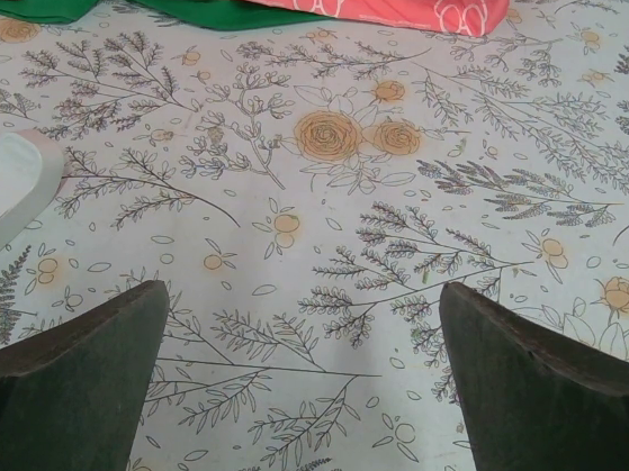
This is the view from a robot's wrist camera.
**Estimate how far from the lens point [467, 163] is. Use millimetres. Just the number.**
280

**Estimate the distance between the camera and point [114, 23]. Use millimetres. Just the number.**
327

**distance point [0, 360] and point [114, 23]
Use millimetres. Just the number.**
305

**What's the z-distance of point [428, 446] from the camera, in millimetres? Just the number.**
197

**Is point [0, 360] nearer to the point the photo was taken from than point [340, 77]? (Y/N)**
Y

**Can you tell how far point [559, 37] is from the camera, in millimetres? Just the number.**
353

**camera to point [505, 369] distance pls
Use millimetres. Just the number.**
104

**How much is the distance from point [340, 77] to point [467, 163], in millimetres? Just the number.**
100

